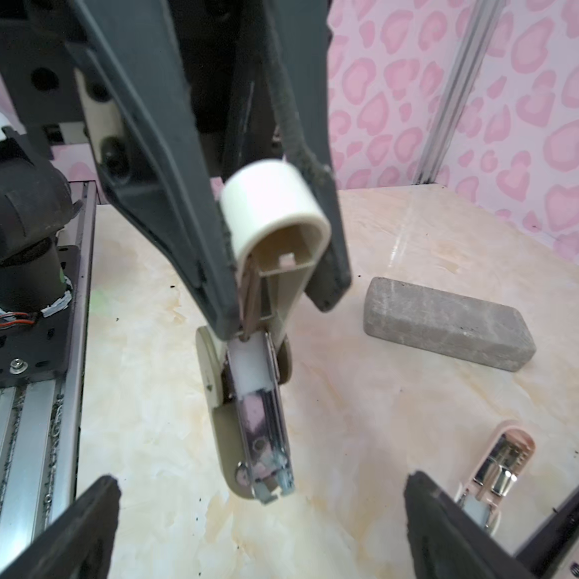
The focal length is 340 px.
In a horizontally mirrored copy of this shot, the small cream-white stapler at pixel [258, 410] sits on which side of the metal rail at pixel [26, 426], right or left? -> left
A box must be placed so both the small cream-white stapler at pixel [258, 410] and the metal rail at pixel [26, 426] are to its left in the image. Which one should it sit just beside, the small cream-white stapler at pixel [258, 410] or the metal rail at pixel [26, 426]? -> the small cream-white stapler
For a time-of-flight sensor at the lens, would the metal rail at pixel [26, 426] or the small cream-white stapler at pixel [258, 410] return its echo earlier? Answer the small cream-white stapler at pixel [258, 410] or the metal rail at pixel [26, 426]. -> the small cream-white stapler
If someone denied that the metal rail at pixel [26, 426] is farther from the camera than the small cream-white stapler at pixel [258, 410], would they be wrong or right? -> wrong
